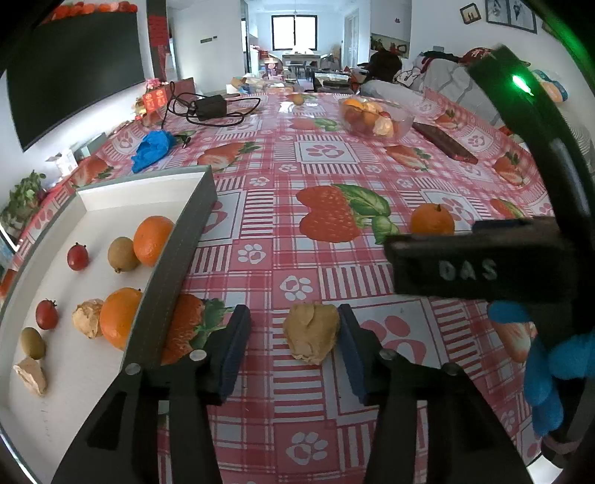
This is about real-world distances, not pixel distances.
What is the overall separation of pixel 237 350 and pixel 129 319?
6.0cm

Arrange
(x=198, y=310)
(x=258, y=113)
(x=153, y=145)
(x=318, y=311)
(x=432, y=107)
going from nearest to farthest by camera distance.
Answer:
1. (x=318, y=311)
2. (x=198, y=310)
3. (x=153, y=145)
4. (x=258, y=113)
5. (x=432, y=107)

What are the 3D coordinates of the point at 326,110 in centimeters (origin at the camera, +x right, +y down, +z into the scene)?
(7.5, -30.6, 41.4)

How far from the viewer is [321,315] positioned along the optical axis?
0.105 meters

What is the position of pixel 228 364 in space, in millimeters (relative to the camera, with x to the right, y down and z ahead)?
(-23, 41, 75)

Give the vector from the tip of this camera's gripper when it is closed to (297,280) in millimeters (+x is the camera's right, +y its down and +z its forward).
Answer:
(4, -18, 13)

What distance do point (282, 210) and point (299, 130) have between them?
207mm

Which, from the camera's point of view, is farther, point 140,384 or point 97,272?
point 97,272

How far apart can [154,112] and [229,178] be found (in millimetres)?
424

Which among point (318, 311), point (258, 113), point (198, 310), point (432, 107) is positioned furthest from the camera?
point (432, 107)

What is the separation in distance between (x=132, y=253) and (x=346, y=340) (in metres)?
0.149

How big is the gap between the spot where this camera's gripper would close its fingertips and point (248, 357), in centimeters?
3.6

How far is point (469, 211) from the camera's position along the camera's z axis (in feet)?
0.635

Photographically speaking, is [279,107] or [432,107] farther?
[432,107]

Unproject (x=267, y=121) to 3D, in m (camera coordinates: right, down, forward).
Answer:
(-0.043, -0.232, 0.354)

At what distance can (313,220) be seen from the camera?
180 mm

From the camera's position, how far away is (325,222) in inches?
7.01

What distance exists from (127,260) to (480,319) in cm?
25.4

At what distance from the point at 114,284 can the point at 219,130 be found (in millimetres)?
314

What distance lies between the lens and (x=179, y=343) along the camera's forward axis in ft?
0.376

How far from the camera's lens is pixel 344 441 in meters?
0.080

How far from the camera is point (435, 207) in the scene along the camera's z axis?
0.145 meters

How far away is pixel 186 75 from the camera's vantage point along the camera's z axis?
312.1cm

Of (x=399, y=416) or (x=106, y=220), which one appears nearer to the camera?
(x=399, y=416)

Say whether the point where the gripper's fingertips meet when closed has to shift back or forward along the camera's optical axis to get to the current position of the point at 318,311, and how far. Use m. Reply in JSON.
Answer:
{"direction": "back", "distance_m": 0.024}

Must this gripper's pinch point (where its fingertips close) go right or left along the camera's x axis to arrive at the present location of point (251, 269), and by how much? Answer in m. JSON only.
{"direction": "left", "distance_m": 0.026}

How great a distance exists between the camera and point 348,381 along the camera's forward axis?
101 millimetres
